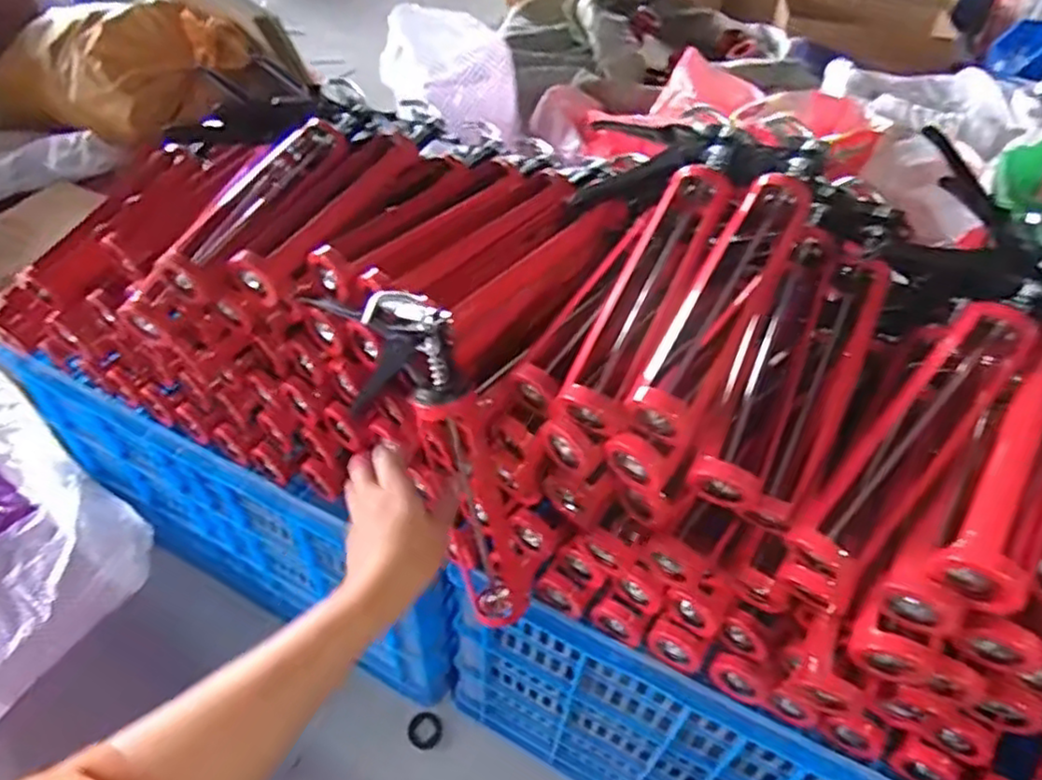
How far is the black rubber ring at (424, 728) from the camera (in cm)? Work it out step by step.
Edge pixels: (424, 710), (424, 750)
Actual span ≈ 5.6 cm
Apparent span = 750 - 710 = 40 px
Focal length ≈ 680 px
Depth = focal length * actual span / apparent span = 680 * 5.6 / 40 = 95.2 cm
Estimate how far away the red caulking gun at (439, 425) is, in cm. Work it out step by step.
Edge pixels: (371, 293), (509, 624)
Actual span ≈ 32.4 cm
Apparent span = sqrt((509 - 371)^2 + (624 - 293)^2) = 359 px
Depth = focal length * actual span / apparent span = 680 * 32.4 / 359 = 61.4 cm
